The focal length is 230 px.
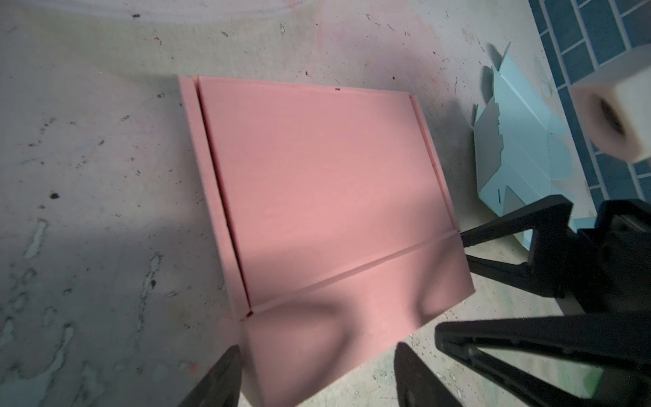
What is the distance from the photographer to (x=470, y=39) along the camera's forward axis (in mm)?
332

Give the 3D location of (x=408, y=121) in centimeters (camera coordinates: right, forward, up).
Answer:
(6.6, 16.5, 6.8)

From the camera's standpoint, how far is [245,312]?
0.095 metres

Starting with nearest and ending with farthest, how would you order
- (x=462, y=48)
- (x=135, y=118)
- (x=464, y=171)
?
(x=135, y=118) → (x=464, y=171) → (x=462, y=48)

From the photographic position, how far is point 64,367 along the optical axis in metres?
0.098

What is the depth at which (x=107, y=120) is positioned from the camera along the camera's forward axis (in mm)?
121

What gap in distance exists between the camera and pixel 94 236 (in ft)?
0.363

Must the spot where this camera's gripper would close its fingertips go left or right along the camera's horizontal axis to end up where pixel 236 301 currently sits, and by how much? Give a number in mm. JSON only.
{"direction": "left", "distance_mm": 32}

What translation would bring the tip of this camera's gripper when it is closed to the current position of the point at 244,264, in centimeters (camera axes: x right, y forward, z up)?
(-3.0, 0.3, 3.4)

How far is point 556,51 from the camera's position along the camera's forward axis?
0.522 m

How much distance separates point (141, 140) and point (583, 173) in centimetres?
71.3

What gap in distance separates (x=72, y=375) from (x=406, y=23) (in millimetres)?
384

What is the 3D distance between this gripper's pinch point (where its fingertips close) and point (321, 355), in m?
0.011

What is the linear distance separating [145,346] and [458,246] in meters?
0.195

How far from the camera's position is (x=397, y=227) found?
0.139 metres

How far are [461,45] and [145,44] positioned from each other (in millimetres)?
374

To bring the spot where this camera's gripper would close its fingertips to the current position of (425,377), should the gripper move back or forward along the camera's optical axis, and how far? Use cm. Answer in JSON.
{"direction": "back", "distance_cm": 2.2}

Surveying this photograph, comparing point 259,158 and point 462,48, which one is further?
point 462,48

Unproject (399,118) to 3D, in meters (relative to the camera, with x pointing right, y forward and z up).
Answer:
(0.059, 0.162, 0.068)

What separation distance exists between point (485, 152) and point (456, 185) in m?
0.040

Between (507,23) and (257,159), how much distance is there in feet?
1.849

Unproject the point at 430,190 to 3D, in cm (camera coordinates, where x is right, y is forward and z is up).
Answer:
(7.9, 15.9, 2.1)

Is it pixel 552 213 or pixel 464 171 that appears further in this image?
pixel 464 171

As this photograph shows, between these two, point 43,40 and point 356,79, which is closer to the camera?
point 43,40

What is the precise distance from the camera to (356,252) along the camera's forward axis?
122 millimetres

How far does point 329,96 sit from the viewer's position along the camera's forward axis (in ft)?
0.452

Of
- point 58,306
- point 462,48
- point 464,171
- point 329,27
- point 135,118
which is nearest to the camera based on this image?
point 58,306
